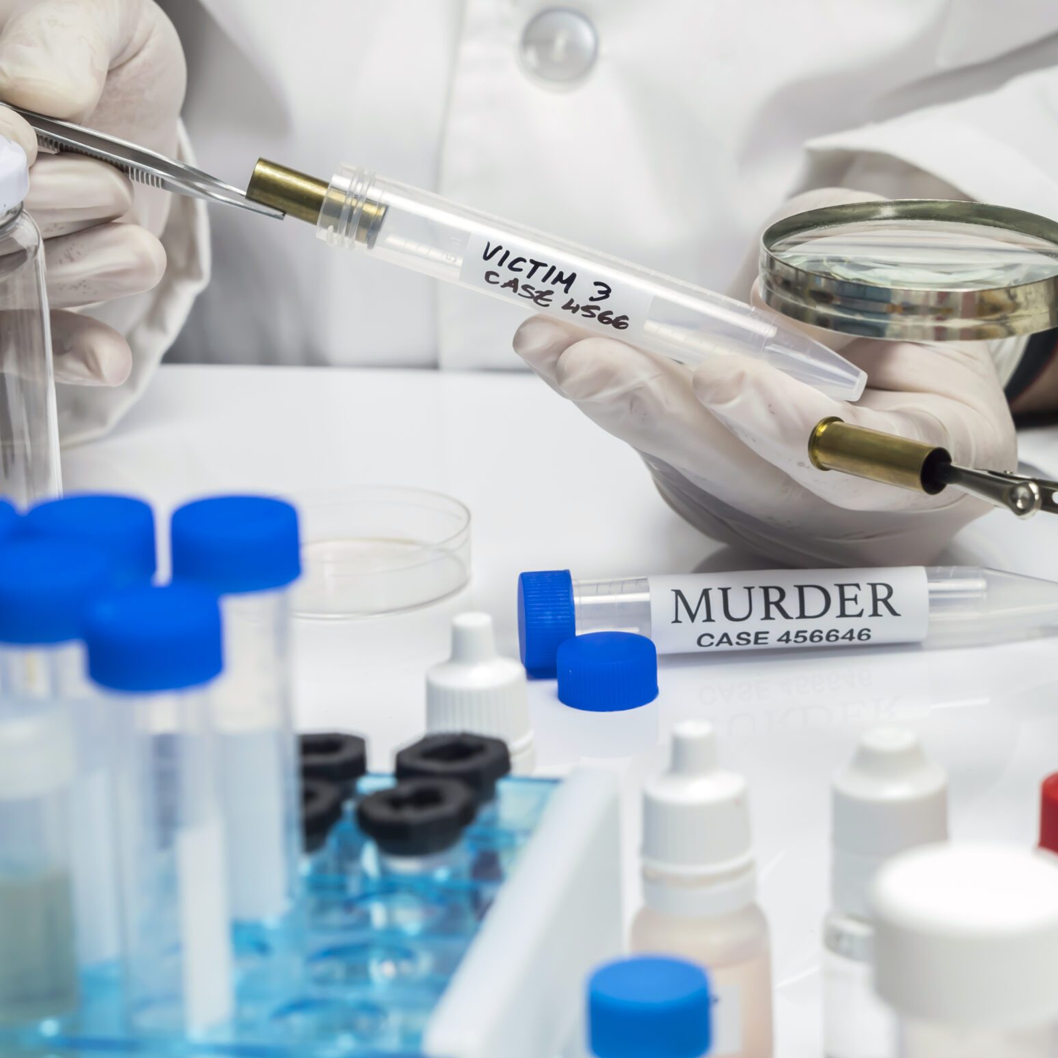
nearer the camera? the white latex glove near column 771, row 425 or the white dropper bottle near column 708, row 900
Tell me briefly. The white dropper bottle, I think.
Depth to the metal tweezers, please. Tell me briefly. Approximately 596 mm.
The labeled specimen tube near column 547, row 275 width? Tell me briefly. About 16 mm.
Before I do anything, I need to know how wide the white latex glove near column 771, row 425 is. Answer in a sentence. It measures about 108 mm.
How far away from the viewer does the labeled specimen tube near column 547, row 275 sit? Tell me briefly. Approximately 565 mm.
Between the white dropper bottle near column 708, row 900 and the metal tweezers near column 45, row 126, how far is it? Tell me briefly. Roughly 255 mm in a straight line.
